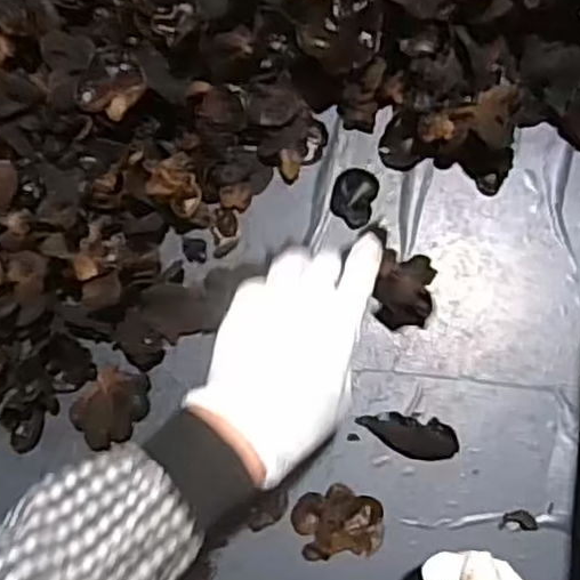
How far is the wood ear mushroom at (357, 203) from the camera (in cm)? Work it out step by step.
Edge pixels: (354, 167), (354, 230)
Real span ≈ 4.3 cm
Apparent span = 230 - 167 = 63 px
Focal length ≈ 780 px
Depth = focal length · real span / apparent span = 780 · 4.3 / 63 = 53.2 cm
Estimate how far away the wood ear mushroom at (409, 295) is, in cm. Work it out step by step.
Edge pixels: (393, 250), (393, 331)
Real span ≈ 5.2 cm
Apparent span = 331 - 250 = 81 px
Depth = focal length · real span / apparent span = 780 · 5.2 / 81 = 50.1 cm
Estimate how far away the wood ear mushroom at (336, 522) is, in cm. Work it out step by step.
Edge pixels: (290, 521), (383, 521)
Real span ≈ 6.0 cm
Apparent span = 383 - 290 = 93 px
Depth = focal length · real span / apparent span = 780 · 6.0 / 93 = 50.3 cm
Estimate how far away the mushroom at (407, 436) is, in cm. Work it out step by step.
Edge pixels: (354, 422), (458, 439)
Real span ≈ 6.8 cm
Apparent span = √((458 - 354)² + (439 - 422)²) = 105 px
Depth = focal length · real span / apparent span = 780 · 6.8 / 105 = 50.5 cm
